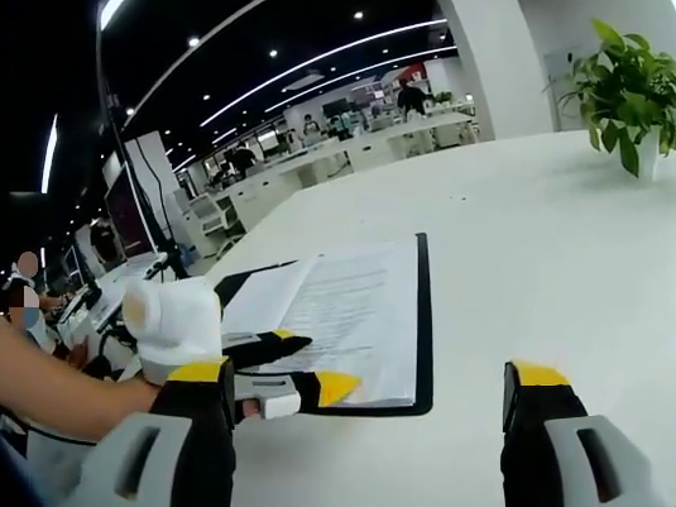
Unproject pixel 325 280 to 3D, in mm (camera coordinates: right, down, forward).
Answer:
(-20, 41, 416)

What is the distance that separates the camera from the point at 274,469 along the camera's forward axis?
18.0cm

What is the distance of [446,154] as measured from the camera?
0.88 metres

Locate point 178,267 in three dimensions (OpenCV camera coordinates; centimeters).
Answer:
(-48.3, 4.3, 70.4)

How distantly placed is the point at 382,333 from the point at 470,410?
127 millimetres

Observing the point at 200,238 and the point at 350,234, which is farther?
the point at 200,238

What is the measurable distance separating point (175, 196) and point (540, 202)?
4021 mm

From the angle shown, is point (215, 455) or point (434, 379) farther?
point (434, 379)

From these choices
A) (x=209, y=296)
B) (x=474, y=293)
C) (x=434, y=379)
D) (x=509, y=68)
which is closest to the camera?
(x=209, y=296)

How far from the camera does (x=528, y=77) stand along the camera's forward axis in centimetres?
168.4

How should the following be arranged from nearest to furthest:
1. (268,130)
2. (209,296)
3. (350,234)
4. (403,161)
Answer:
1. (209,296)
2. (350,234)
3. (403,161)
4. (268,130)

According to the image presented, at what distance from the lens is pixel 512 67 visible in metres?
1.69

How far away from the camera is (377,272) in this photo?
0.38 m

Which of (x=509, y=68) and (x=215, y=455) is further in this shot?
(x=509, y=68)

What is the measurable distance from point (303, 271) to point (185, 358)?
0.34 m

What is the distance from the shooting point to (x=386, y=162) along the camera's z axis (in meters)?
2.31

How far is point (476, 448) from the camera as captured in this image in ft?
0.45

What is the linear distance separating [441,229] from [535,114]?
265.1cm

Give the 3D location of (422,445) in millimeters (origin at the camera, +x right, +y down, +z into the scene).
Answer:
(61, 150, 161)

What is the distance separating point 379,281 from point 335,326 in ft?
0.30

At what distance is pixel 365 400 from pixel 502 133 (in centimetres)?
279.4

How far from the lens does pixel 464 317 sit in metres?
0.26

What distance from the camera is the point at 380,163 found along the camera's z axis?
2.33 meters
